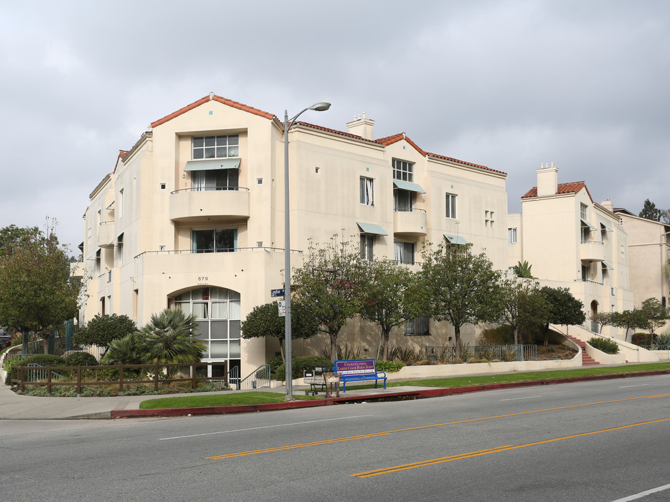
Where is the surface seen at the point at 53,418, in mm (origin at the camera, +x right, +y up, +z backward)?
(-7264, -4329, -17784)

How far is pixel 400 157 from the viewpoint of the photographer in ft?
131

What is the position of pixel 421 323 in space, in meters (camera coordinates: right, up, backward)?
(4.93, -4.14, -39.47)

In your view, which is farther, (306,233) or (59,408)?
(306,233)

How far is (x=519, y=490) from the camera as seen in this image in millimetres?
8273

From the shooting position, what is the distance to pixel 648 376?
32599mm

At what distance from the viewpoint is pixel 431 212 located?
40.7 metres

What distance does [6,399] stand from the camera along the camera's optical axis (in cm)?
2217

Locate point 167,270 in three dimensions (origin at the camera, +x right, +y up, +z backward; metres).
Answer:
(-8.07, -0.92, -33.24)

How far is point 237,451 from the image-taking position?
11.2 m

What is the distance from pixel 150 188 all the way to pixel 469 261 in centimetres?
1656

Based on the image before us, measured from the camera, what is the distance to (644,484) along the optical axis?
28.1ft

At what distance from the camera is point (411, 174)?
134 ft

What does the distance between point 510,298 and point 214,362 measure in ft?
53.0

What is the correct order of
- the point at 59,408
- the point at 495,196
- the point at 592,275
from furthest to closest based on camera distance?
the point at 592,275, the point at 495,196, the point at 59,408

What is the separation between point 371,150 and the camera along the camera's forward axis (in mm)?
38165

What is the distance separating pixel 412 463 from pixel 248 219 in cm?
2484

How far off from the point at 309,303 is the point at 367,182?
33.3 feet

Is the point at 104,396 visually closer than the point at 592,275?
Yes

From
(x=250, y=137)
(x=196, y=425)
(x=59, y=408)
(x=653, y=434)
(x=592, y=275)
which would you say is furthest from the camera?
(x=592, y=275)

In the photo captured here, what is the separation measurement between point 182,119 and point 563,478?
29.1 metres

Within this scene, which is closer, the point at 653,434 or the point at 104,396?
the point at 653,434

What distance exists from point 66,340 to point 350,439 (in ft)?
134
